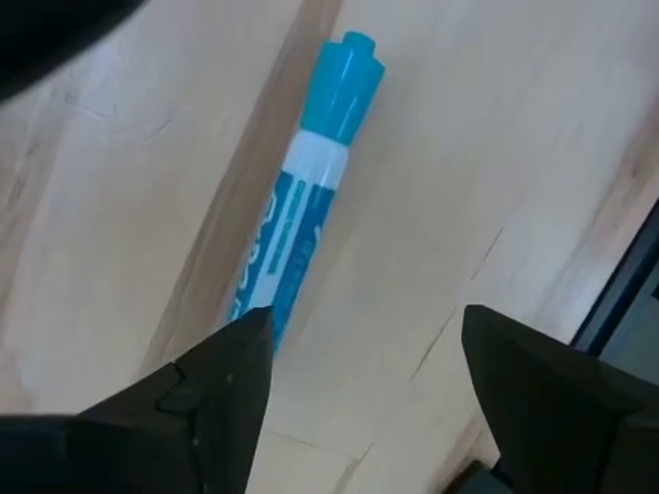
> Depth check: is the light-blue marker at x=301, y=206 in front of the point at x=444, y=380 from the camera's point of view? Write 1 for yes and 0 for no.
1
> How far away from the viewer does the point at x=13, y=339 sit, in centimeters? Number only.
13.5
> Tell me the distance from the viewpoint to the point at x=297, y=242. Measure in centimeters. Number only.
13.0
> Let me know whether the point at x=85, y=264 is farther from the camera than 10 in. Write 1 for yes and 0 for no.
0
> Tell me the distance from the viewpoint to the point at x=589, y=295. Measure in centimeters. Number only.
16.5
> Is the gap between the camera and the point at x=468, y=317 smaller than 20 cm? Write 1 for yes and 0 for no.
1
